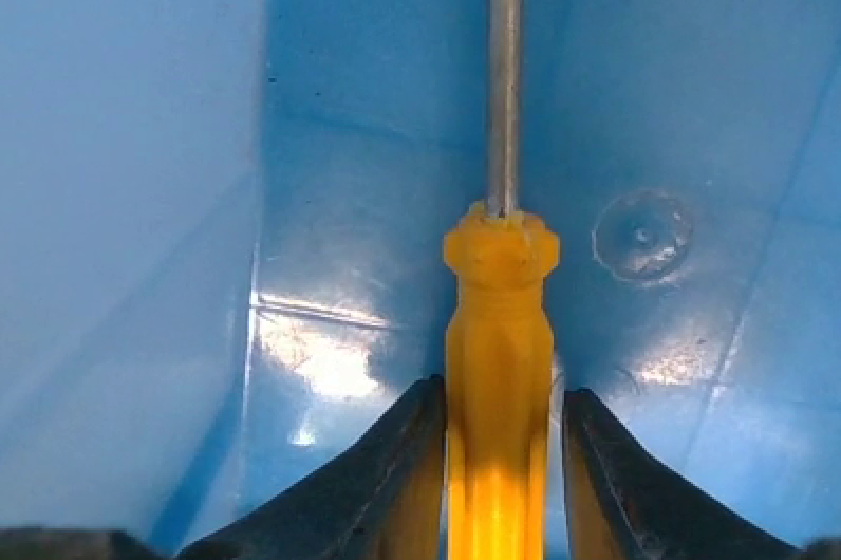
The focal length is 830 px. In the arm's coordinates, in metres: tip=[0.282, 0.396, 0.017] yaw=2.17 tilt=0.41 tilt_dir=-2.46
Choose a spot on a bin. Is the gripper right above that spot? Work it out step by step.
Bin: at (43, 110)
Going straight down, the gripper lands at: (501, 403)
Gap right in the image ≈ -0.073 m
Gap up in the image ≈ 0.051 m
Image right, in the arm's axes = (cos(yaw), sin(yaw)) = (cos(2.17), sin(2.17)) = (-0.564, 0.826)
Image up, in the arm's axes = (-sin(yaw), cos(yaw)) = (-0.826, -0.564)
Move = gap right * image right + gap up * image up = -0.073 * (-0.564, 0.826) + 0.051 * (-0.826, -0.564) = (-0.001, -0.089) m
Target = tip + move = (0.282, 0.396) + (-0.001, -0.089) = (0.281, 0.307) m
Distance to move = sqrt((-0.001)^2 + (-0.089)^2) = 0.089 m
Lined up (within 0.02 m)? 0.089 >= 0.02, so no
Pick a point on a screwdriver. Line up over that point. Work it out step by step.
Screwdriver: at (501, 322)
Going straight down, the gripper lands at: (501, 403)
Gap right in the image ≈ 0.001 m
Gap up in the image ≈ 0.022 m
Image right, in the arm's axes = (cos(yaw), sin(yaw)) = (cos(2.17), sin(2.17)) = (-0.564, 0.826)
Image up, in the arm's axes = (-sin(yaw), cos(yaw)) = (-0.826, -0.564)
Move = gap right * image right + gap up * image up = 0.001 * (-0.564, 0.826) + 0.022 * (-0.826, -0.564) = (-0.019, -0.012) m
Target = tip + move = (0.282, 0.396) + (-0.019, -0.012) = (0.263, 0.384) m
Distance to move = sqrt((-0.019)^2 + (-0.012)^2) = 0.022 m
Lined up already (within 0.02 m)? 0.022 >= 0.02, so no
